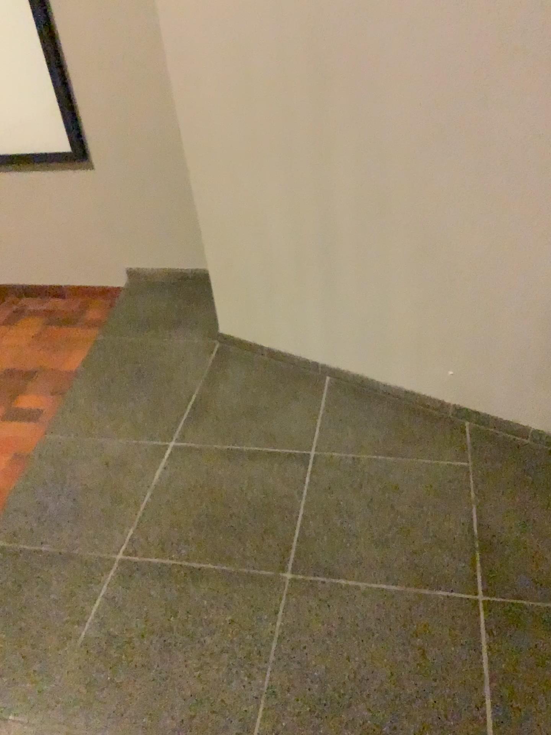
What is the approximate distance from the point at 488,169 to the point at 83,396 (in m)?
1.94

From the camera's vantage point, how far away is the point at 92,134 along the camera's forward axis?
3.25 metres

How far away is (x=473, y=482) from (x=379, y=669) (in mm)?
769

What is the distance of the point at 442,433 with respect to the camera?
2377 mm

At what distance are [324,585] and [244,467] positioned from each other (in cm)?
60

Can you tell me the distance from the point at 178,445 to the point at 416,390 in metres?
1.00

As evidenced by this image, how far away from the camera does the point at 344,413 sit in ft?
8.32

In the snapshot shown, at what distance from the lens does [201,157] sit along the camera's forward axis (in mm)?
2516

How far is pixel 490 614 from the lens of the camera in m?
1.77

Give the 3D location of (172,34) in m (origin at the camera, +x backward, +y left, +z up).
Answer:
(-2.28, 0.38, 1.21)

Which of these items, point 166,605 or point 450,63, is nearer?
point 450,63

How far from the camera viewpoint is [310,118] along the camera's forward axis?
2.11m

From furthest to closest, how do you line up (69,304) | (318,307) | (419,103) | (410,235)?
(69,304), (318,307), (410,235), (419,103)

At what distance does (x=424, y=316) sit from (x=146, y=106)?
6.01 ft

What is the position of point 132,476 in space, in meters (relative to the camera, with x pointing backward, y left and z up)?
(-2.36, 0.55, -0.45)

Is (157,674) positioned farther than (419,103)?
No

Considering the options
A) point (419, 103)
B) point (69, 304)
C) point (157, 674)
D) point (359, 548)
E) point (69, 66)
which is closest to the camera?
point (157, 674)

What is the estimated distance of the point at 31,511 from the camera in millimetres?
2270

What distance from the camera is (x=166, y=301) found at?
3.45 metres

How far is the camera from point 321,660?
170cm

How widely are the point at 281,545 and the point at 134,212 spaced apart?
220 cm

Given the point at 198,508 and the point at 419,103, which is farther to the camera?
the point at 198,508

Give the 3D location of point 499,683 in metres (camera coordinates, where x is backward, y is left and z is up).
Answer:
(-1.61, -0.59, -0.85)
